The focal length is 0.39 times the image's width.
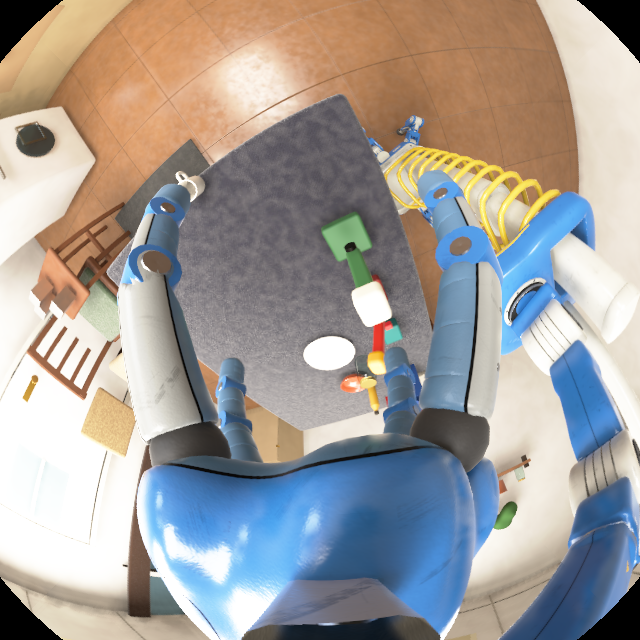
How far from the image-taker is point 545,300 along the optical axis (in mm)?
357

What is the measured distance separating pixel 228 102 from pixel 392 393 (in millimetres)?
1590

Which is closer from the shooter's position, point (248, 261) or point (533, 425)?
point (248, 261)

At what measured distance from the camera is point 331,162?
66.5 cm

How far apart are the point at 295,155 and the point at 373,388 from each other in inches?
52.16

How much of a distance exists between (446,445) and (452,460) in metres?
0.011

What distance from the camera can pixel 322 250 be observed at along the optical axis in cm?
88.0

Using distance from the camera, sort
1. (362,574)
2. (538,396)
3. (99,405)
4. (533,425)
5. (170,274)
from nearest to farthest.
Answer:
(362,574)
(170,274)
(99,405)
(533,425)
(538,396)

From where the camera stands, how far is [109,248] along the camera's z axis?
3.808 feet

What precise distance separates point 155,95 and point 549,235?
1900mm

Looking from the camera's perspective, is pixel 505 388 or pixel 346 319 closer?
pixel 346 319

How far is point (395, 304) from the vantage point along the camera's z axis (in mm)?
1074

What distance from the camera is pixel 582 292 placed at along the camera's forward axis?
288mm

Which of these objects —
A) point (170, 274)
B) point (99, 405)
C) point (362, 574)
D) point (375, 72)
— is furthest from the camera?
point (99, 405)

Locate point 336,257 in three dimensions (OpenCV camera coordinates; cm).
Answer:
(5.8, -22.0, 85.1)

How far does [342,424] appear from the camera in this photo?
9.964 feet

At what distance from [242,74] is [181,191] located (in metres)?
1.529

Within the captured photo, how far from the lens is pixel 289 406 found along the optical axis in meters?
1.644

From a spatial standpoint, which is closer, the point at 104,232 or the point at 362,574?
the point at 362,574

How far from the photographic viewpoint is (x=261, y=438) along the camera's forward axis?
2.708 meters

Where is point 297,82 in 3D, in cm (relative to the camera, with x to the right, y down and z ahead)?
(-12.2, -129.0, 89.9)

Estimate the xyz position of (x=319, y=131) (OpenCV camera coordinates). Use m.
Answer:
(-0.002, -0.566, 0.594)

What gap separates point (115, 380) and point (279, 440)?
1898mm
